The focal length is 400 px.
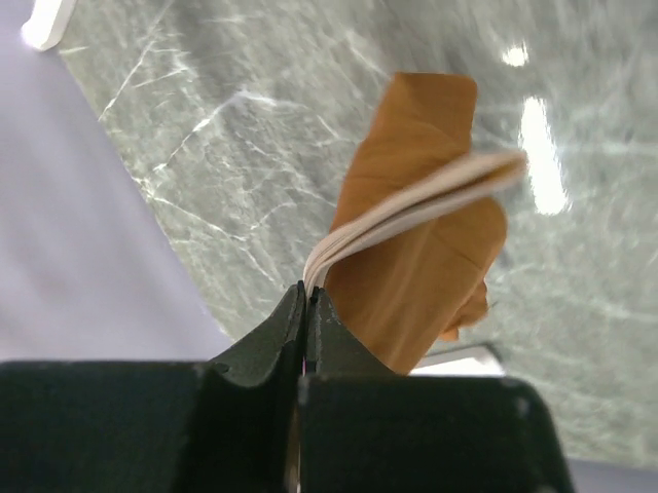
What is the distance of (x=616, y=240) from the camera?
0.302m

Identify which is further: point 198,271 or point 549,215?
point 198,271

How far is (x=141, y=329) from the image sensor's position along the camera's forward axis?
0.579 meters

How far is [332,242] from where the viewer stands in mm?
152

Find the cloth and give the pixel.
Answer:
(422, 257)

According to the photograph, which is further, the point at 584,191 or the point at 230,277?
the point at 230,277

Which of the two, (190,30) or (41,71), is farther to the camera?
(41,71)

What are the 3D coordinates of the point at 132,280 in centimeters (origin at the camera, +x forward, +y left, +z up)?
(57.5, 28.1, -4.6)

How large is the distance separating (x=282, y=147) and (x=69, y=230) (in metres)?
0.319

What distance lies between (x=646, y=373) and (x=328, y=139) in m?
0.346

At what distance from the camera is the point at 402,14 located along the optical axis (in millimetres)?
300

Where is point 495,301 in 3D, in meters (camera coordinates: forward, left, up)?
(0.378, -0.158, -0.049)

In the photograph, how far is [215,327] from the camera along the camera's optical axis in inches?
25.87

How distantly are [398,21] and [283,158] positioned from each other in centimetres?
17.4

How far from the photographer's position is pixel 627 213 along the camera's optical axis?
0.289 metres

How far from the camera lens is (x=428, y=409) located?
0.032 meters

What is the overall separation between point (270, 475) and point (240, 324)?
0.563 metres

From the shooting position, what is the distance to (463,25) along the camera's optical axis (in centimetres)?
28.4
